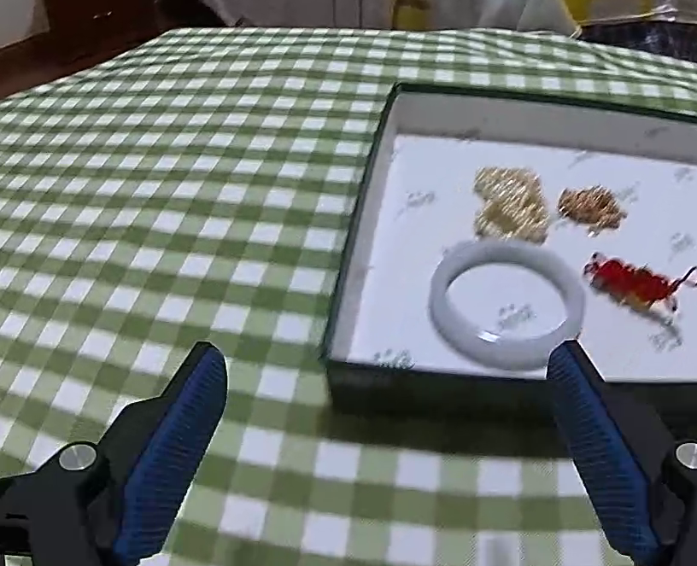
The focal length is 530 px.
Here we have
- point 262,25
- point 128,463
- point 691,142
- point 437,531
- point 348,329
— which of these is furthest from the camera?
point 262,25

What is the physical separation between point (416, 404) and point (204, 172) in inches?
7.84

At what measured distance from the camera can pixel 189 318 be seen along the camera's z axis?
228 mm

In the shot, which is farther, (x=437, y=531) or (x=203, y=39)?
(x=203, y=39)

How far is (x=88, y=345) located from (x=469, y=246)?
0.181 metres

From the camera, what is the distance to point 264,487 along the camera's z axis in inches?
6.84

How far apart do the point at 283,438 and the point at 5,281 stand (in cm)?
18.2

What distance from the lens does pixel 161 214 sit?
278mm

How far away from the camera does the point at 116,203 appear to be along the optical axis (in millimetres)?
289

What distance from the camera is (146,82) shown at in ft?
1.338

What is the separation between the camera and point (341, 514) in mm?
166

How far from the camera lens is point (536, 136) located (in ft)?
1.014

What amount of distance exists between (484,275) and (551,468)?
0.097 meters

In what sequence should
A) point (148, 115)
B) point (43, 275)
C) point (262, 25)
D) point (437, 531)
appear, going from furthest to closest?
point (262, 25), point (148, 115), point (43, 275), point (437, 531)

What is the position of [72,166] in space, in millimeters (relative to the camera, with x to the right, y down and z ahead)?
(-192, -74, 321)

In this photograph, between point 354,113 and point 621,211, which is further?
point 354,113

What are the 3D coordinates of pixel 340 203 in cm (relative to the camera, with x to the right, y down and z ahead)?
(-0.4, -4.2, 28.0)

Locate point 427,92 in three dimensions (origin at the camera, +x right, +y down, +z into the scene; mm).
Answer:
(48, -117, 307)

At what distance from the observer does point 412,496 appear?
0.557 ft

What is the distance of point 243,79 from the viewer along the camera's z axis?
15.51 inches

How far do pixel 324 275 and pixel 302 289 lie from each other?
0.043 feet

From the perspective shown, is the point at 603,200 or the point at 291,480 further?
the point at 603,200

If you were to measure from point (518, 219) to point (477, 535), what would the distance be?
0.491 feet
